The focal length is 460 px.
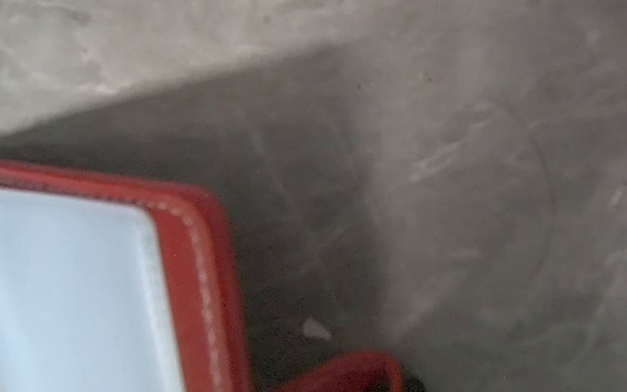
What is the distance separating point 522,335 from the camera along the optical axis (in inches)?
3.48

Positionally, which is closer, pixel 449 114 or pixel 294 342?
pixel 449 114

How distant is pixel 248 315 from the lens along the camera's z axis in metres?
0.10

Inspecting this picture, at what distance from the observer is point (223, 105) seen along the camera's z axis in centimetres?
9.0

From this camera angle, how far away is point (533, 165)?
77 mm

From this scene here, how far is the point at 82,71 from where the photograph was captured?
0.314ft

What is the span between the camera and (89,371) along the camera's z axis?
10.6 cm

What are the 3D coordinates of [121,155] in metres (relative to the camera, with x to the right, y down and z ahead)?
(-0.036, -0.008, 0.099)

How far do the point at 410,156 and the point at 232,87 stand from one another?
0.115 ft

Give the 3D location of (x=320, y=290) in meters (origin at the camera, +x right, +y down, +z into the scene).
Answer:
(0.002, 0.017, 0.097)

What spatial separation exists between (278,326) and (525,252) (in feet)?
0.17

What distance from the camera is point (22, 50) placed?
0.10m

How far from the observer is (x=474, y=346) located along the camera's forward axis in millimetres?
92

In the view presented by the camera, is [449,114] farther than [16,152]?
No

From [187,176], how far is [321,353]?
4.3cm

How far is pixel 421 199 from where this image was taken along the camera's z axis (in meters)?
0.09

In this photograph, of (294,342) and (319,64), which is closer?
(319,64)

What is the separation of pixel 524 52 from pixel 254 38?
0.05 metres

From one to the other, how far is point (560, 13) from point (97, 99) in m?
0.09

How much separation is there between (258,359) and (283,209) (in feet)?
0.11

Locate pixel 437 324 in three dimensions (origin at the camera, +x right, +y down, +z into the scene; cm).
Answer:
(2.5, 2.4, 9.3)
